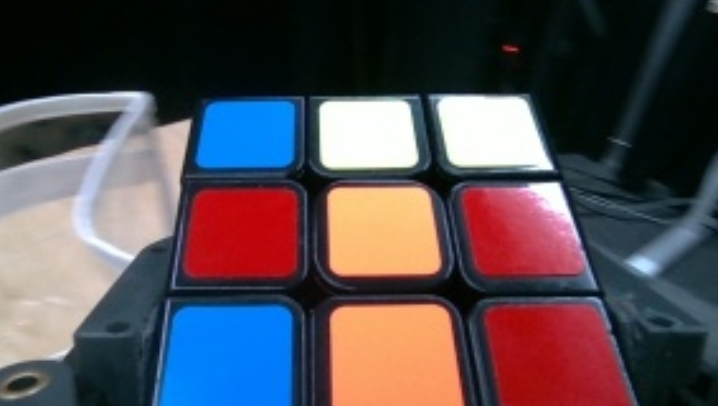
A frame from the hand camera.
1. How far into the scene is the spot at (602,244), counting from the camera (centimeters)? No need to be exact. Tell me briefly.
About 178cm from the camera.
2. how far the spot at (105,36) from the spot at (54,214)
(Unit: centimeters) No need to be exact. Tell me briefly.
Around 88cm, point to point.
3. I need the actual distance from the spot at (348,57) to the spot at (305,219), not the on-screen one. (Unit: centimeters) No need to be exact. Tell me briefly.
Just about 177cm.
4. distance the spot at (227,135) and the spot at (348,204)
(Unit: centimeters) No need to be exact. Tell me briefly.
About 2cm apart.
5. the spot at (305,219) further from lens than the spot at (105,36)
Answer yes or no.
no
